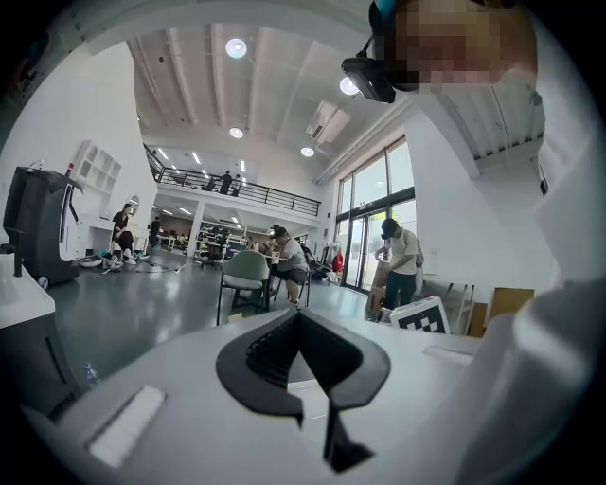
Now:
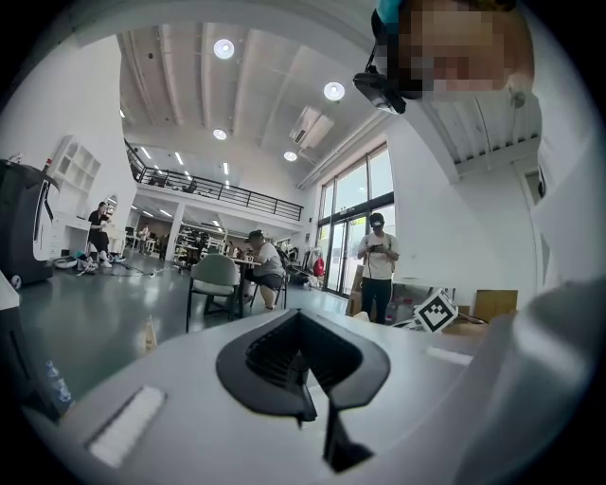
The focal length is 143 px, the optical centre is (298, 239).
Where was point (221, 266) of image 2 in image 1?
[253, 262]
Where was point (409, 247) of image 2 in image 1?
[430, 243]
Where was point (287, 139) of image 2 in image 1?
[304, 135]
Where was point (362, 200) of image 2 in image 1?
[381, 195]
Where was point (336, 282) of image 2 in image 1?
[355, 278]
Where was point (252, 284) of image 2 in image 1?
[276, 279]
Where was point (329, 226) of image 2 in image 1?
[347, 222]
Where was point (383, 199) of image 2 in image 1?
[403, 194]
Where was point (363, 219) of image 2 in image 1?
[383, 214]
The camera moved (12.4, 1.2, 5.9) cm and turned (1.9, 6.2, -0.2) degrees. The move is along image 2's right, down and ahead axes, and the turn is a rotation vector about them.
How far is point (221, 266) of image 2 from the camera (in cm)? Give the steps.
In image 1: (253, 262)
Lens distortion: too large to triangulate
Depth ≈ 115.3 cm
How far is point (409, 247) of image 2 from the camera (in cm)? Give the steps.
In image 1: (430, 243)
Lens distortion: too large to triangulate
Depth ≈ 225.5 cm
